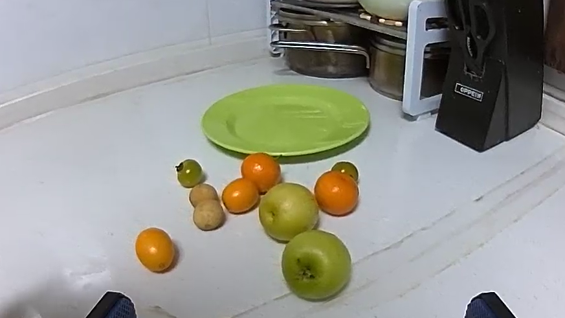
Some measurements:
**Question:** Which is safer from a crop that removes the top part of the photo, the green apple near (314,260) or the orange near (336,193)?
**Answer:** the green apple

**Question:** To find the black knife block near (490,102) in a copy of this photo flipped top-to-bottom, should you look on the left or right?
**Answer:** right

**Question:** From the camera's view, which side of the black knife block near (490,102) should I push, left or right, to slide it away from the green apple?
**Answer:** left

**Question:** Which of the orange near (336,193) or the green apple leaves more empty space between itself and the top of the image?
**Answer:** the green apple

